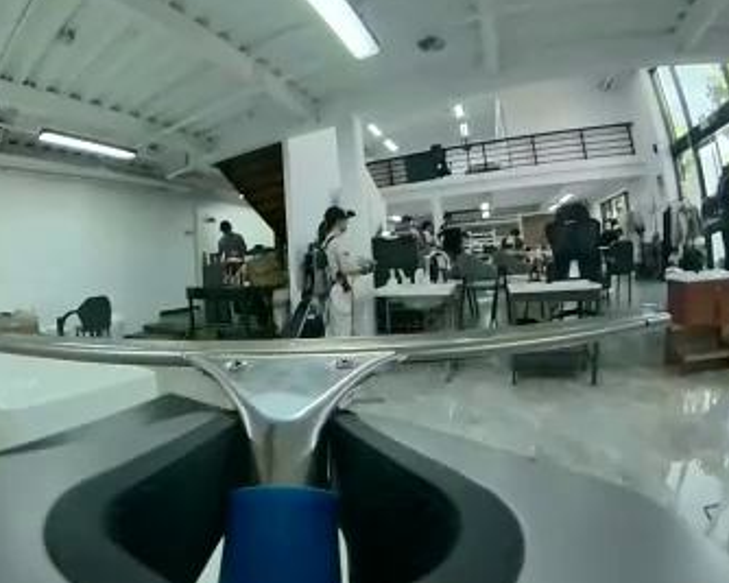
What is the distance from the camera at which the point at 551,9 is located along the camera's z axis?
200.6 cm

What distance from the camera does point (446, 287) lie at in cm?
311.4

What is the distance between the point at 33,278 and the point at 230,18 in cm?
412.8

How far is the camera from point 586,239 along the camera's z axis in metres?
2.767

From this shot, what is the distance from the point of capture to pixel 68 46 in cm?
148.3

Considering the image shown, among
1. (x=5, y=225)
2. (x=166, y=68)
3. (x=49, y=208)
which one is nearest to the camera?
(x=166, y=68)

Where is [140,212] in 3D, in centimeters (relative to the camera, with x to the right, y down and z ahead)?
(-362.6, -125.7, 449.5)

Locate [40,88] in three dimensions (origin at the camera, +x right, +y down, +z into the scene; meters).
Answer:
(-2.973, -1.902, 1.810)

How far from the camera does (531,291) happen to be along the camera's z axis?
2.653 metres

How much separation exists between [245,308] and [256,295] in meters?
0.218

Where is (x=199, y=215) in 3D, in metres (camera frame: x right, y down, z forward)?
(-2.881, -1.338, 5.226)

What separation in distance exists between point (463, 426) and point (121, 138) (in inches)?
181.49

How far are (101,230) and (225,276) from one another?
87.01 inches

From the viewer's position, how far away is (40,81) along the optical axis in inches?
67.91

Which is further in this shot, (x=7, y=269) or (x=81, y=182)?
(x=81, y=182)

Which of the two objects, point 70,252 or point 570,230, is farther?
point 70,252

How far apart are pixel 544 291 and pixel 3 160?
234.21 inches

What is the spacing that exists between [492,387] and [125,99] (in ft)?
14.502

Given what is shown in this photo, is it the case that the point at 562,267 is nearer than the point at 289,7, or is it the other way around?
the point at 289,7

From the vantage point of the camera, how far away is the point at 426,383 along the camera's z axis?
9.464 feet

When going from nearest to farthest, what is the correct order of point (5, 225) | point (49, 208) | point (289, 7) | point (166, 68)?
1. point (289, 7)
2. point (166, 68)
3. point (5, 225)
4. point (49, 208)

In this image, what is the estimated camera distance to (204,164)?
161.60 inches

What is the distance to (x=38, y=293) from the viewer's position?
3.096 m
